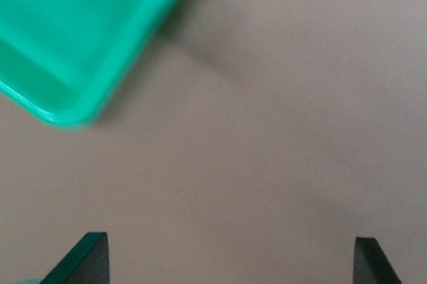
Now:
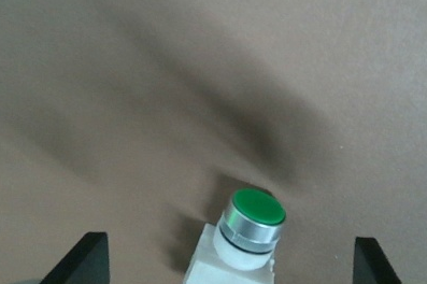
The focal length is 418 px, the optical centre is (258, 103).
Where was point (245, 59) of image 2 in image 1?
[340, 238]
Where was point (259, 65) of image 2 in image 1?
[348, 239]
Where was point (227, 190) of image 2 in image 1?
out of view
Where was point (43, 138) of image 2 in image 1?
[229, 281]
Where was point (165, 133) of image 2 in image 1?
[297, 275]
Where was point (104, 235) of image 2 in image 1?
on the gripper
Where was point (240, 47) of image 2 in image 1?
[337, 232]
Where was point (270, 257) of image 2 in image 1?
out of view
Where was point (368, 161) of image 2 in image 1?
[414, 280]
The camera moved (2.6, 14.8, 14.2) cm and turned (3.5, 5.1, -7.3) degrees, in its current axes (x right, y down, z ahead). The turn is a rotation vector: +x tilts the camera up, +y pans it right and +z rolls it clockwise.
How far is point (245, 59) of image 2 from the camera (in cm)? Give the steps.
Match in image 1: (340, 238)
Lens distortion: small
Without the rotation = (340, 238) rotated by (-3.5, -5.1, 7.3) degrees = (284, 272)
Disparity in y = 272 - 59 = 213 px
Pixels from centre = 272 - 103 = 169 px
Depth = (focal length * move down - pixels from centre * move ahead) / disparity = (418 * 14.8 - 169 * 14.2) / 213 = (6186.4 - 2399.8) / 213 = 3786.6 / 213 = 17.8 cm
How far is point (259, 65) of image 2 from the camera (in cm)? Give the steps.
Match in image 1: (348, 239)
Lens distortion: small
Without the rotation = (348, 239) rotated by (-3.5, -5.1, 7.3) degrees = (292, 274)
Disparity in y = 274 - 65 = 209 px
Pixels from centre = 274 - 103 = 171 px
Depth = (focal length * move down - pixels from centre * move ahead) / disparity = (418 * 14.8 - 171 * 14.2) / 209 = (6186.4 - 2428.2) / 209 = 3758.2 / 209 = 18.0 cm
